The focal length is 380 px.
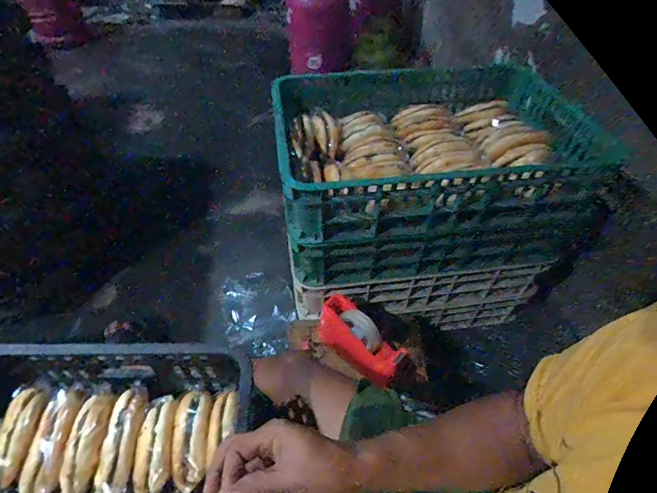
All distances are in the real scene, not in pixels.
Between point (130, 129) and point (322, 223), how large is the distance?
607mm

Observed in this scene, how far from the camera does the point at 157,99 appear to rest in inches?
36.44

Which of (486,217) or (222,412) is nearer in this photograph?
(222,412)

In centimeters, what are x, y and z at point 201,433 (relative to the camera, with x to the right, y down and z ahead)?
(-17.7, 26.1, 53.3)

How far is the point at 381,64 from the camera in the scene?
818mm

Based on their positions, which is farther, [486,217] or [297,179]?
[486,217]

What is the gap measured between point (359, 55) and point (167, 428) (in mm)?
795

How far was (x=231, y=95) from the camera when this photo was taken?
2.821 ft

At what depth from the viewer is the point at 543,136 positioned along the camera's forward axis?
30.46 inches

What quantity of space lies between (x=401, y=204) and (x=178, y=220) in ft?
2.203

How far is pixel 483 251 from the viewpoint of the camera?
0.807 metres

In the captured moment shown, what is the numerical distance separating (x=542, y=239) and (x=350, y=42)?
0.580 m

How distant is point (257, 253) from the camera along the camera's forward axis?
3.600ft

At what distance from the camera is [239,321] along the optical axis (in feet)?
3.366

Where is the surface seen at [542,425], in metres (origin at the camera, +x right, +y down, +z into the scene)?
(0.194, 0.162, 0.347)

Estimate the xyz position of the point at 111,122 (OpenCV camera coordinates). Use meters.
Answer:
(-0.540, -0.308, 0.953)

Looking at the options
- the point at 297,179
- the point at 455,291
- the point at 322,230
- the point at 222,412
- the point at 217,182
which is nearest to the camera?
the point at 222,412

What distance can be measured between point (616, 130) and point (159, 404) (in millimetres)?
845

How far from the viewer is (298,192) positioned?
2.088 ft

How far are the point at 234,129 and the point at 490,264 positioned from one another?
669 millimetres

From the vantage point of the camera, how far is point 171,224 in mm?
1074

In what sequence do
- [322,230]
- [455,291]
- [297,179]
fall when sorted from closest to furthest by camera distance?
[297,179]
[322,230]
[455,291]

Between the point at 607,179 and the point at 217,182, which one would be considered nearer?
the point at 607,179
